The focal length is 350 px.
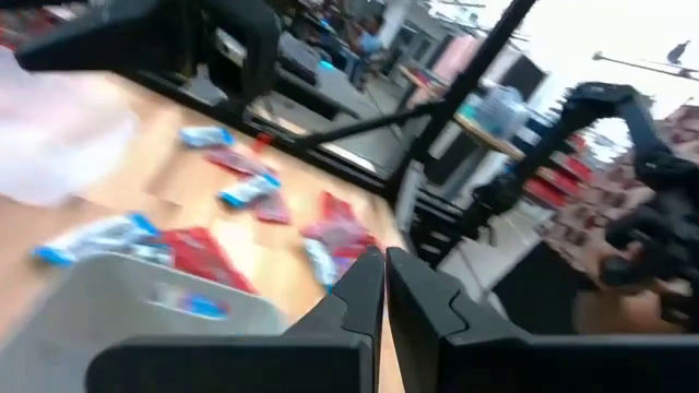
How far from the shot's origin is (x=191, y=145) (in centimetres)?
52.0

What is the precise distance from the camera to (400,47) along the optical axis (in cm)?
426.4

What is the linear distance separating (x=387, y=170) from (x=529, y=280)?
7.012ft

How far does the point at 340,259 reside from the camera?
0.478 meters

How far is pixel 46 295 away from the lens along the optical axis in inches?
7.04

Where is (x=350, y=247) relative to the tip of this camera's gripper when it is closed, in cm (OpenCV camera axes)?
(-1.4, 5.0, 40.6)

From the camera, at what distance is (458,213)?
0.887 metres

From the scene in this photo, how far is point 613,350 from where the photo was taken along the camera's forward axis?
1.38 inches

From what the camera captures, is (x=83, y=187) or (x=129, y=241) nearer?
(x=129, y=241)

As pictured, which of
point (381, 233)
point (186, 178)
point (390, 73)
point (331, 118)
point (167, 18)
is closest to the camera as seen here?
point (167, 18)

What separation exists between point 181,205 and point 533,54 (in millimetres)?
4246

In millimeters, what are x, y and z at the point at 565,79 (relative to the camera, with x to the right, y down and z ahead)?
(2314, -1316, 3820)

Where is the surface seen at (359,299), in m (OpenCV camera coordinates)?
(0.001, 0.020, 0.071)

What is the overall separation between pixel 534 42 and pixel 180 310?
14.315 ft

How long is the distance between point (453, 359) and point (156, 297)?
24.4cm

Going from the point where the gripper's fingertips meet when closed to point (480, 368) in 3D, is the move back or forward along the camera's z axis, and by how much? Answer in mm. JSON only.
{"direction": "back", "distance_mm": 64}

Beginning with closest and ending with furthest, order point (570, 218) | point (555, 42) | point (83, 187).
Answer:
1. point (83, 187)
2. point (570, 218)
3. point (555, 42)

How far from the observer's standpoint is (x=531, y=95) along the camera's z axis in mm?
3605

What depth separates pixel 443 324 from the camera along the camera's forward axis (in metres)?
0.062

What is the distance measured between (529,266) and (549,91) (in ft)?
7.762

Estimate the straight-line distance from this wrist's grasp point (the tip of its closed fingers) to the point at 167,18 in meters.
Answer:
0.172

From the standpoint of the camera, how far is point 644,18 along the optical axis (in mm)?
3533

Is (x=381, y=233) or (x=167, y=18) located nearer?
(x=167, y=18)

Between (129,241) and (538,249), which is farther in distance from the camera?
(538,249)

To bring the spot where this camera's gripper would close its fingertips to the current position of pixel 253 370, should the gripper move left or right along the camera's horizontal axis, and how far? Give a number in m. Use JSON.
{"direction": "left", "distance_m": 0.020}

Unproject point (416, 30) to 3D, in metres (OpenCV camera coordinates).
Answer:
(0.766, -2.034, 4.216)

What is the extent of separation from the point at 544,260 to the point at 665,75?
2.738 m
